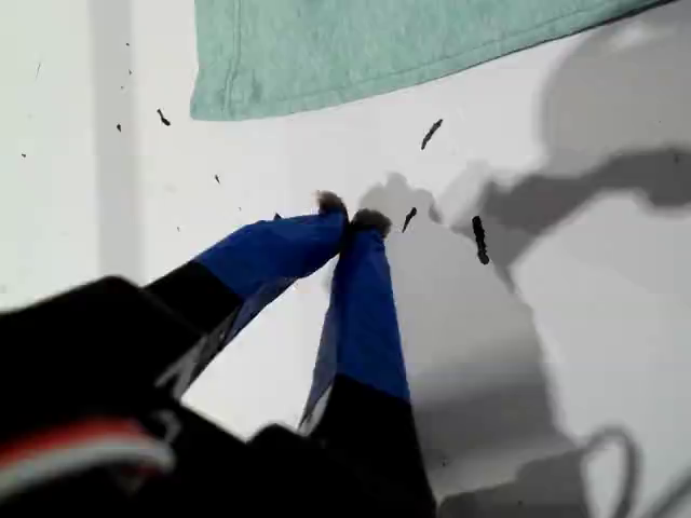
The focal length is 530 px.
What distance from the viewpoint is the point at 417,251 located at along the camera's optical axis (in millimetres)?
179

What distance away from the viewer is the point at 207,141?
221mm

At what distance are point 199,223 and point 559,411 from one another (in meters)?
0.16

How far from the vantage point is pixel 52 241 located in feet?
0.92

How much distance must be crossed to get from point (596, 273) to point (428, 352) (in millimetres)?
60

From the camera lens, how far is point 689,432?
0.15m

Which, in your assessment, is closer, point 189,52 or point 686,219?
point 686,219

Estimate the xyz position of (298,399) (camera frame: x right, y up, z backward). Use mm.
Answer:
(-18, -58, -218)

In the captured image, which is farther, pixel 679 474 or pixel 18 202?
pixel 18 202

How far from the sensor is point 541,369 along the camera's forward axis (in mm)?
165

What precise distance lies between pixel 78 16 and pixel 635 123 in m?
0.24

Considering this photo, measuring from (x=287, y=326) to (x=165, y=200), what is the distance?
0.267 feet

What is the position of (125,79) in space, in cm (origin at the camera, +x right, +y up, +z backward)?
(-9.7, 8.1, -24.0)

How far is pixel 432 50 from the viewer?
0.17 metres

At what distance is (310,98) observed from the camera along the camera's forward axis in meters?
0.19

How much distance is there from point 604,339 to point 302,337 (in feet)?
0.36

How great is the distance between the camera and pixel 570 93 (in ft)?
0.49

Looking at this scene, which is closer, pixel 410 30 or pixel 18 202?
pixel 410 30

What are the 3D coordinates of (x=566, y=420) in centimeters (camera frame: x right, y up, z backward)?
(6.9, -4.9, -16.4)

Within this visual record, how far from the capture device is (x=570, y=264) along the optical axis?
156 millimetres

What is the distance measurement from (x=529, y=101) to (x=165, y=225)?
0.530 ft
